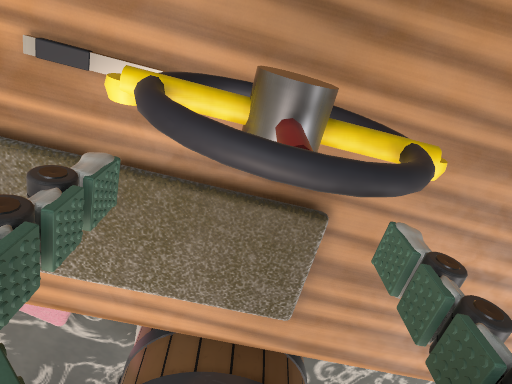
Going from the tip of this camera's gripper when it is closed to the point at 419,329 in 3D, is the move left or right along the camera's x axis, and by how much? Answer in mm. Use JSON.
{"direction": "right", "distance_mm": 56}

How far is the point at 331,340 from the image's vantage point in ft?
1.665

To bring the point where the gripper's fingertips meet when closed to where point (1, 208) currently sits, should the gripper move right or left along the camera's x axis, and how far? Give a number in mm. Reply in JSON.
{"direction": "left", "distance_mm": 65}

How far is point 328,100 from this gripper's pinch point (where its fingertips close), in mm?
89

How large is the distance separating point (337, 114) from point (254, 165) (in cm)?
16.5

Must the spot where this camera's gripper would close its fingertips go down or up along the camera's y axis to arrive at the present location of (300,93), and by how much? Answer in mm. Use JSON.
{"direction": "up", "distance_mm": 63}

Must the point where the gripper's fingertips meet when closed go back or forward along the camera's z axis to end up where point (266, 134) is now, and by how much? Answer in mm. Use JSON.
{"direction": "forward", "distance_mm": 53}

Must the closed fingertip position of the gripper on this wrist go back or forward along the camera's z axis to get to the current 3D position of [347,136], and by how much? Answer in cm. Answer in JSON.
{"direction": "forward", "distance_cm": 6.7}

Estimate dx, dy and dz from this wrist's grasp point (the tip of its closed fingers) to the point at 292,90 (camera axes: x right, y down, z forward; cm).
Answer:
(2.1, -6.4, 3.9)

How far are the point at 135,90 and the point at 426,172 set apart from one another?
0.158 meters

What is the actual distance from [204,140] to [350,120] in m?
0.167

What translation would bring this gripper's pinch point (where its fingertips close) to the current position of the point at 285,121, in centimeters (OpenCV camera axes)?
(1.7, -4.8, 4.0)

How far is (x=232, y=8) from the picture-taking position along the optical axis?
0.327m

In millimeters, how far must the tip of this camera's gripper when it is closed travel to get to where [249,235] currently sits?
258

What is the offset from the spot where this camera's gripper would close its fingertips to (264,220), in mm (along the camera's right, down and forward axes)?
(11, 24, 246)

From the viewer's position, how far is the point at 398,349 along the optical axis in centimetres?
51.4

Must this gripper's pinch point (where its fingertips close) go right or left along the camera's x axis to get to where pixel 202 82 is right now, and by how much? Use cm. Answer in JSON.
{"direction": "left", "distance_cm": 3.9}

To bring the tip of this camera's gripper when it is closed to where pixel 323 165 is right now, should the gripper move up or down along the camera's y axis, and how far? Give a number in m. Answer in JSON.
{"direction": "up", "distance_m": 0.019}

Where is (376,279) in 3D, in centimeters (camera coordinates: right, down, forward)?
(16.1, 11.7, 46.0)

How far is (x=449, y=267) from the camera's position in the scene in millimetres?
122
